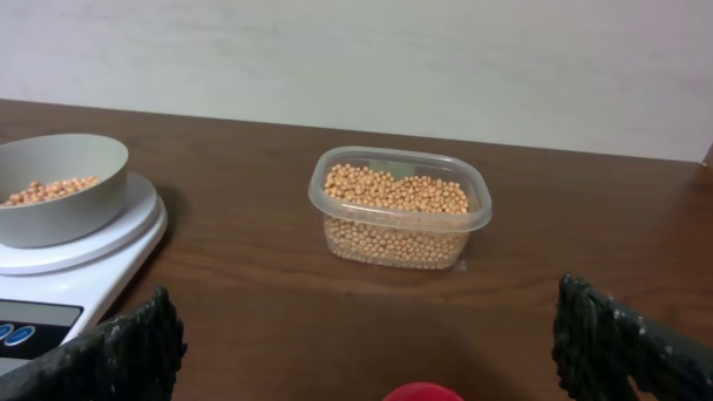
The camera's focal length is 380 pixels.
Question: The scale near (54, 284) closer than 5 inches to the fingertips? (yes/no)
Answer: No

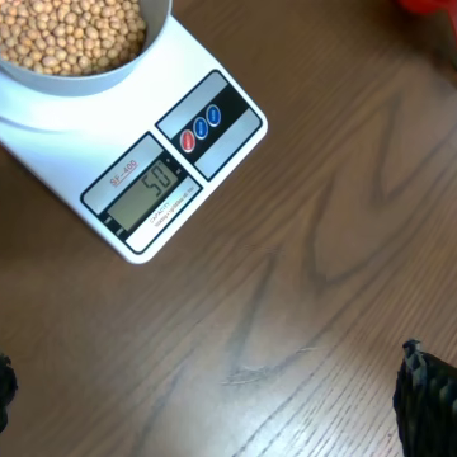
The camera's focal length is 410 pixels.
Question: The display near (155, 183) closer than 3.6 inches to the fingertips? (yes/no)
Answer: No

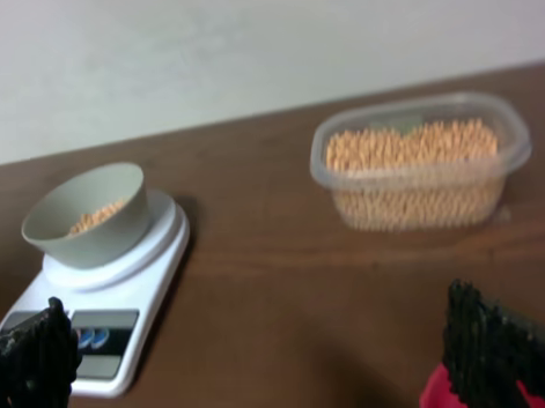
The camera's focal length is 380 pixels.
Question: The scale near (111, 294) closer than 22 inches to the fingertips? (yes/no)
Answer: Yes

